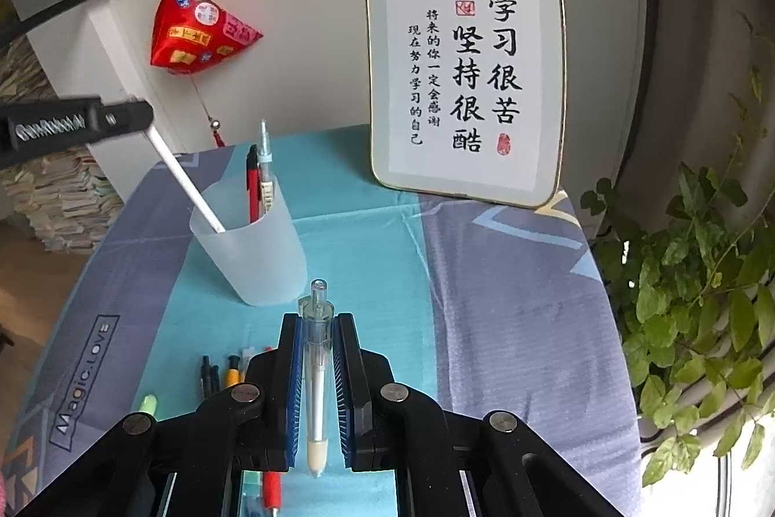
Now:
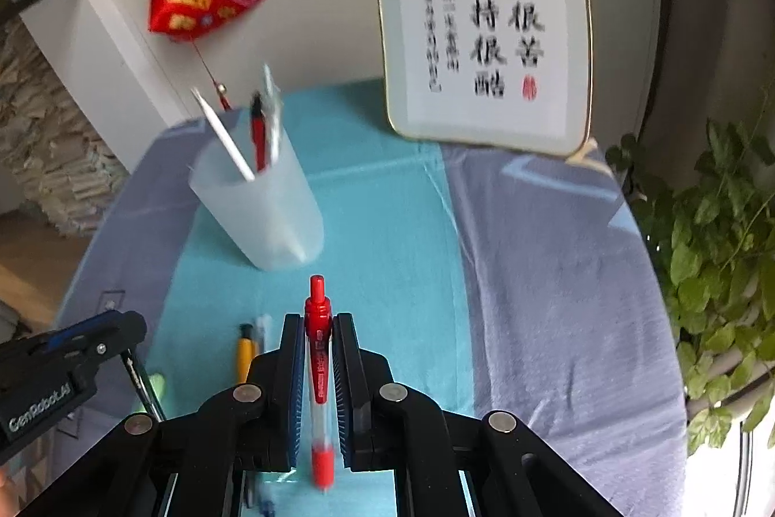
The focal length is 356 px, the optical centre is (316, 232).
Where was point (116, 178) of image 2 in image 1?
[106, 199]
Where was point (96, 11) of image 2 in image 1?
[99, 35]
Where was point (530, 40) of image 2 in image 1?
[507, 100]
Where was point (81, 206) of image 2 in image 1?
[68, 224]
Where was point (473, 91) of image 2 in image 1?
[451, 146]
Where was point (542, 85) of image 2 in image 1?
[516, 142]
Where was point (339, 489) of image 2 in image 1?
[319, 501]
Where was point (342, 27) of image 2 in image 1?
[333, 71]
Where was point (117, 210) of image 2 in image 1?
[111, 237]
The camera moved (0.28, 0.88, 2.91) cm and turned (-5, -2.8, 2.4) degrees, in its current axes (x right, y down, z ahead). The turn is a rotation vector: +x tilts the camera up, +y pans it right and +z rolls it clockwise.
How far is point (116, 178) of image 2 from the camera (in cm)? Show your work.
Same point in image 1: (106, 199)
Lens distortion: too large to triangulate
Depth by eye ≈ 106.3 cm
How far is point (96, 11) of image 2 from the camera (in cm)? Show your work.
Same point in image 1: (99, 35)
Lens distortion: too large to triangulate
Depth by eye ≈ 50.4 cm
